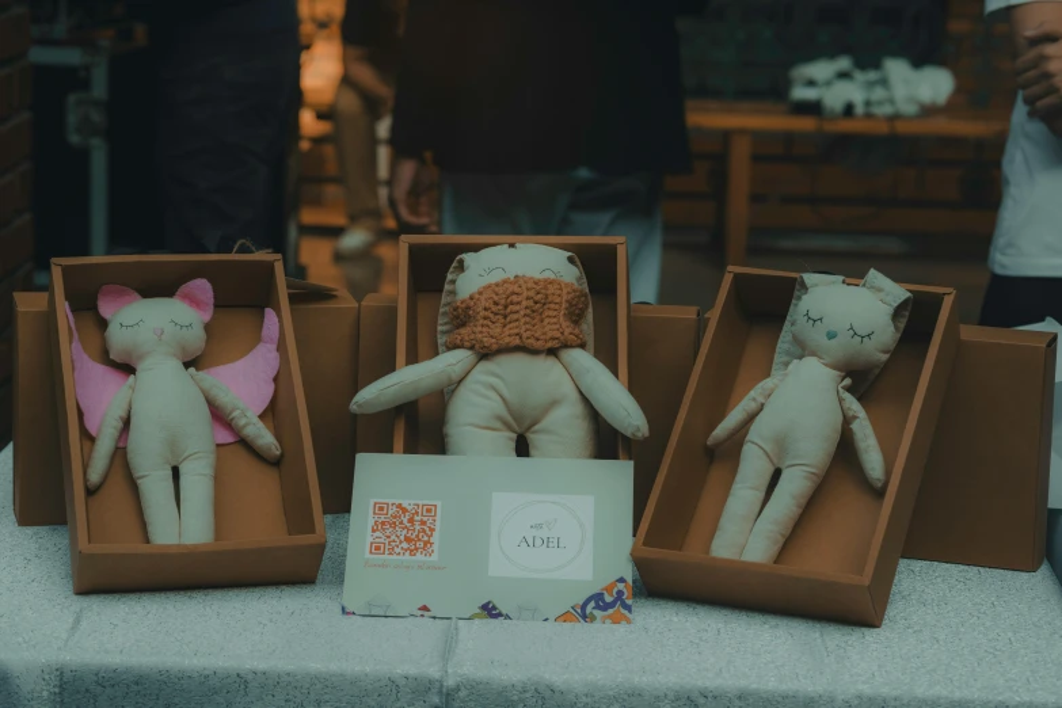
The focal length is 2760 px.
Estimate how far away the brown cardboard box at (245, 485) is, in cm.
218.3
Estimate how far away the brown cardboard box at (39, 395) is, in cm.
222.6
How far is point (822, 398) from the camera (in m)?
2.148
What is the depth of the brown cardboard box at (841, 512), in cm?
215.6
